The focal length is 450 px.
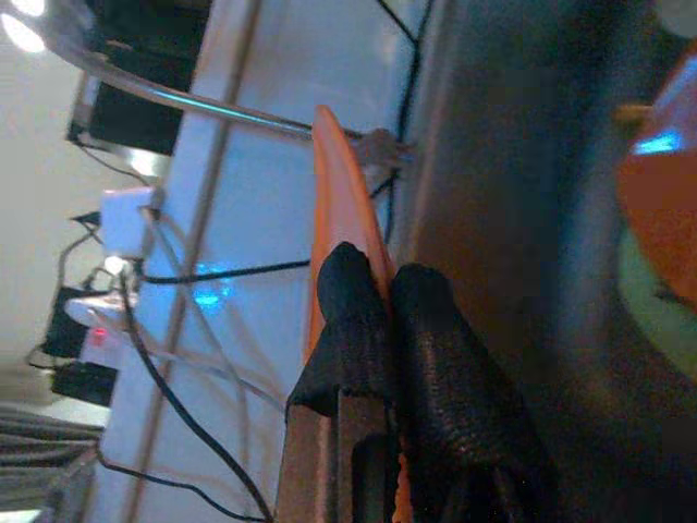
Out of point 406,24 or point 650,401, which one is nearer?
point 650,401

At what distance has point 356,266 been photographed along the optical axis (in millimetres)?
93

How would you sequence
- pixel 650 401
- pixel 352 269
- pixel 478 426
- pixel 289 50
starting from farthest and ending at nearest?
1. pixel 289 50
2. pixel 650 401
3. pixel 352 269
4. pixel 478 426

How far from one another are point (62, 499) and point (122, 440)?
62 millimetres

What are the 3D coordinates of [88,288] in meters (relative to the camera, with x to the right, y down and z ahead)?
(-0.303, 0.024, 0.502)

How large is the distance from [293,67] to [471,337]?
0.481 metres

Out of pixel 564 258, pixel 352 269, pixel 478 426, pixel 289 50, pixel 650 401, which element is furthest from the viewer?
pixel 289 50

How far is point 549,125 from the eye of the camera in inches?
16.23

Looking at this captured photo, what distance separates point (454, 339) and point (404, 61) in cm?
49.9

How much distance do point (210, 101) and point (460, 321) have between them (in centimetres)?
40.9

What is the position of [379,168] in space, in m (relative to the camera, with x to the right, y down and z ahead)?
(0.029, -0.105, 0.466)

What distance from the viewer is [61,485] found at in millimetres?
390

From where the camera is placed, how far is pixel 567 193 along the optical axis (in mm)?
405

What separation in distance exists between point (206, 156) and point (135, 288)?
0.500 ft

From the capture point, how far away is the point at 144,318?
1.430 feet

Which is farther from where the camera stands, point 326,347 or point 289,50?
point 289,50

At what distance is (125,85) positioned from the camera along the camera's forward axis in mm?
363

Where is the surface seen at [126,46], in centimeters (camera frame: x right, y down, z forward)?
(-25.2, -24.8, 48.3)

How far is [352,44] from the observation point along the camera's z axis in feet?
1.635

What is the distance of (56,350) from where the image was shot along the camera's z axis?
484 millimetres

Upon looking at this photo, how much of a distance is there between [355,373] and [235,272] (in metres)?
0.343

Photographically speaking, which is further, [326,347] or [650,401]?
[650,401]

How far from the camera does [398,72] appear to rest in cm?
50.2
